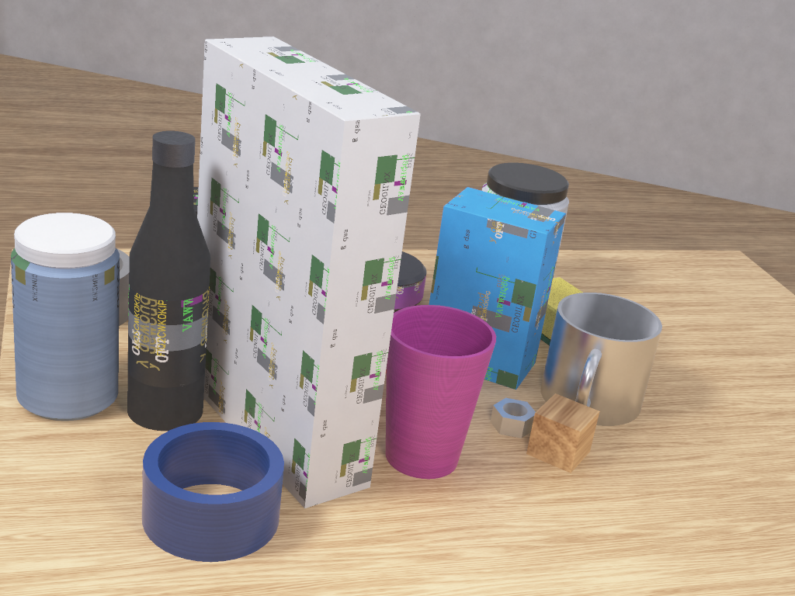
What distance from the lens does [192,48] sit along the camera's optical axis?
375.9cm

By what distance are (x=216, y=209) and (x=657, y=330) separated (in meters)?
0.386

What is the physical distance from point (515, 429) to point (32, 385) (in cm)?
38.5

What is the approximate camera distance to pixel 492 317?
0.961 m

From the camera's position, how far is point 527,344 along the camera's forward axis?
0.966 meters

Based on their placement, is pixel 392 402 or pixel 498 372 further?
pixel 498 372

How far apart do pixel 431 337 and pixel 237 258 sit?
0.165m

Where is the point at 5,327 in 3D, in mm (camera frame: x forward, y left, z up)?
(970, 349, -26)

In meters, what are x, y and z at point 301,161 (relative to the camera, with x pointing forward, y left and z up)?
(0.710, 0.062, 0.089)

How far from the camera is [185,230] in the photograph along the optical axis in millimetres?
796

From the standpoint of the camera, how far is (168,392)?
0.841 metres

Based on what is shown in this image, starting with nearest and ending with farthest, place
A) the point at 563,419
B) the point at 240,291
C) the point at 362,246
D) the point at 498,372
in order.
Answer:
the point at 362,246, the point at 240,291, the point at 563,419, the point at 498,372

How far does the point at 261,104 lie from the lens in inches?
29.15

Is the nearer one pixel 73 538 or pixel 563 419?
pixel 73 538

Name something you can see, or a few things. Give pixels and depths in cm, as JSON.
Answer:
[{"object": "jar", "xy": [66, 315], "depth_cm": 80.5}, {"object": "bottle", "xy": [168, 296], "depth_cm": 80.4}]

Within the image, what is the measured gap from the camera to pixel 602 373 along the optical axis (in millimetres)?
920

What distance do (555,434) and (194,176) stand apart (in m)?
2.395

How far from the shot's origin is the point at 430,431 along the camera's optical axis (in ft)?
2.676
